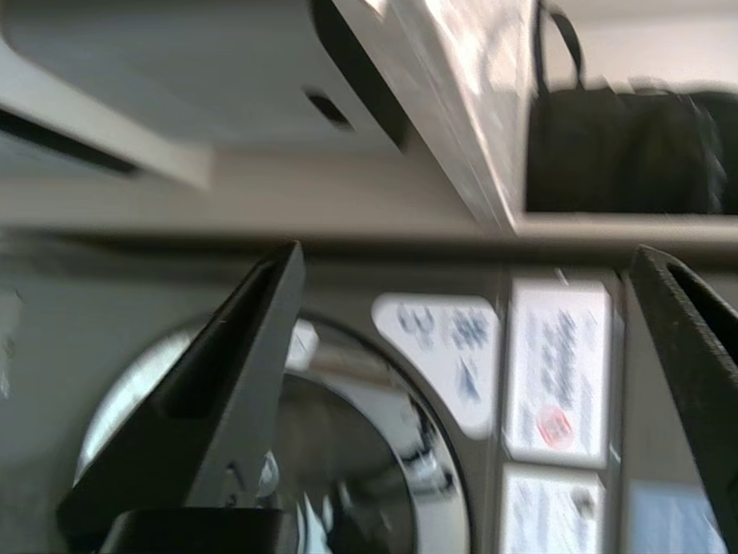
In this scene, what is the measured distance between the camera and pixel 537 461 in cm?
55.6

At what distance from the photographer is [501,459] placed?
0.570 m

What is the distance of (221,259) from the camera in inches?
28.24

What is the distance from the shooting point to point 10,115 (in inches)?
22.26

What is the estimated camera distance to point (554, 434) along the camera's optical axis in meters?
0.550

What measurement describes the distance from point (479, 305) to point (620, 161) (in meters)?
0.245

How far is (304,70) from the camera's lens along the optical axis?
41.8cm

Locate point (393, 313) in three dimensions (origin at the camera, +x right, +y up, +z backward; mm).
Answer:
(29, -43, -620)

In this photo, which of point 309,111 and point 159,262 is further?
point 159,262

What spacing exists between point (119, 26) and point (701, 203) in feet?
1.843

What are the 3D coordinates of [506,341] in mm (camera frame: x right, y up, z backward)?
(151, -71, -573)

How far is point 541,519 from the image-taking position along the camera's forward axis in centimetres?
54.9

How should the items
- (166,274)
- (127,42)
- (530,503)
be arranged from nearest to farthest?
(127,42)
(530,503)
(166,274)

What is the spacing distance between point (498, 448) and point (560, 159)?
0.359 meters

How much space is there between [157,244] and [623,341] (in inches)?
24.36

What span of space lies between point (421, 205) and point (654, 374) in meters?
0.309

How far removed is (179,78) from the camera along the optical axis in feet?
1.515

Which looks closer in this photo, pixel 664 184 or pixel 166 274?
pixel 664 184

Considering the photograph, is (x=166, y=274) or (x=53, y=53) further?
(x=166, y=274)

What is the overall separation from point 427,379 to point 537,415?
128 mm

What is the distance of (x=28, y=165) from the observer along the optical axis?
0.717 m

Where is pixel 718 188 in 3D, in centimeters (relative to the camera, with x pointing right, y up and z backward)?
(37.9, 9.6, -53.6)

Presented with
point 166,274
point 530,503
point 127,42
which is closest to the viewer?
point 127,42
